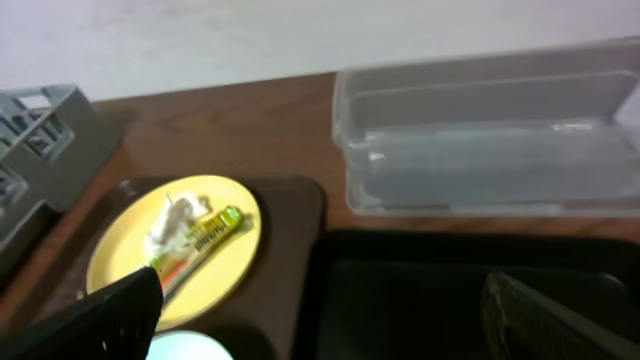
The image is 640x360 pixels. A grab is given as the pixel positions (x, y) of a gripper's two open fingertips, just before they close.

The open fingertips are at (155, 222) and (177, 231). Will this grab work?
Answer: Yes

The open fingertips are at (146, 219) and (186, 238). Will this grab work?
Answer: Yes

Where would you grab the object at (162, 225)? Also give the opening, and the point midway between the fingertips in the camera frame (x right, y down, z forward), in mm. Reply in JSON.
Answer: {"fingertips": [[157, 214], [184, 228]], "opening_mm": 45, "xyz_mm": [-159, 47, 352]}

